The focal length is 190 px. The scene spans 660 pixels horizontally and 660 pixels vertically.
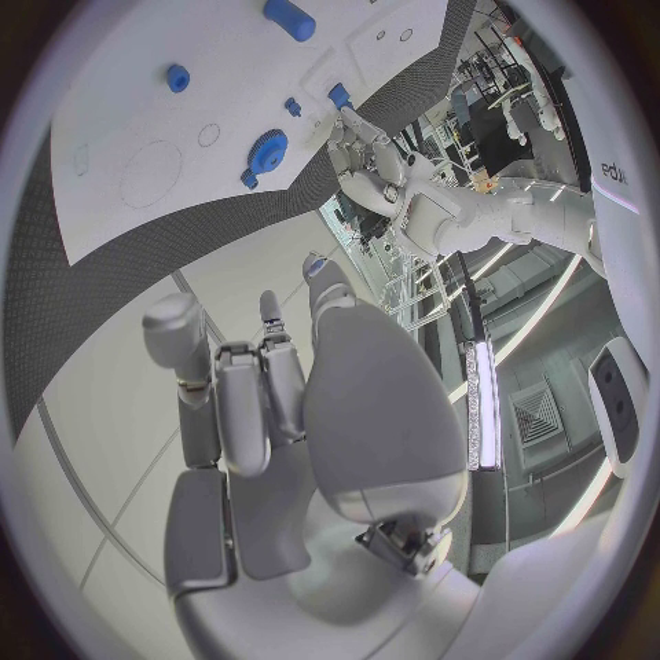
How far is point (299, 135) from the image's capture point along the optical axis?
9.25 inches

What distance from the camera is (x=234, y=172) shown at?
0.21m
